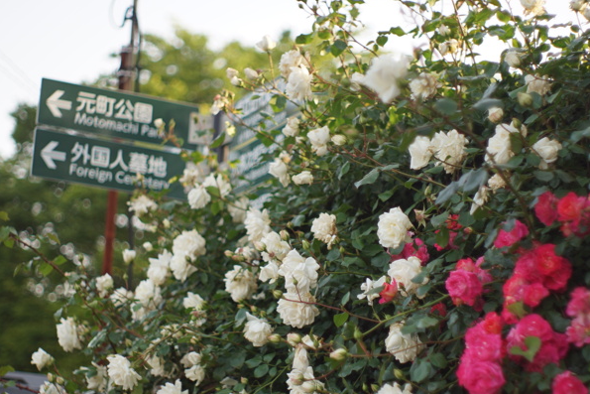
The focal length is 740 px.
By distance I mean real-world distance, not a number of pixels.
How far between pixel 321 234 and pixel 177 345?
89 centimetres

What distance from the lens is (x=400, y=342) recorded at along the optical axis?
2122 millimetres

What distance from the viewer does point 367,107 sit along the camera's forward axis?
9.26 ft

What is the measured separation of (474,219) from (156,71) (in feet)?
60.8

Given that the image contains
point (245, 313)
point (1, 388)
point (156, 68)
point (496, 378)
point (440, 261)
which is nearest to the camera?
point (496, 378)

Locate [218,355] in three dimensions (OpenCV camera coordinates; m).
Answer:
(-0.30, 0.63, 2.89)

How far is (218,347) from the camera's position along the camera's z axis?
9.41 feet

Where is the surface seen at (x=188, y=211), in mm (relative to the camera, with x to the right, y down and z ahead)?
(-529, 75, 3684)

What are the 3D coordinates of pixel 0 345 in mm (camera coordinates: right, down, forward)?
(-6382, 3224, 15913)

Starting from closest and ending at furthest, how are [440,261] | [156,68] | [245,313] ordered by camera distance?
[440,261] → [245,313] → [156,68]

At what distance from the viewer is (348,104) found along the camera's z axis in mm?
2865

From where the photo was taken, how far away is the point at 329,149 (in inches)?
107

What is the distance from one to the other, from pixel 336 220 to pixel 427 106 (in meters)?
0.79

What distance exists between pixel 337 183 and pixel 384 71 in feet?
3.64

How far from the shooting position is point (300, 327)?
2447mm

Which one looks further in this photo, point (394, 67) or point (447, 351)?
point (447, 351)

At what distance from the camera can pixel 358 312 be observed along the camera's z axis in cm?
257

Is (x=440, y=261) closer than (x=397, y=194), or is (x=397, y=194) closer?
(x=440, y=261)

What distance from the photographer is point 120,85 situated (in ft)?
23.1

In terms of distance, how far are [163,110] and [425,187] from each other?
3.64 m

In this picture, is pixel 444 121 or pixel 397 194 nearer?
pixel 444 121

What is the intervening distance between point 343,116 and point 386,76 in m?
1.02

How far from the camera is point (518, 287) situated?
1821mm
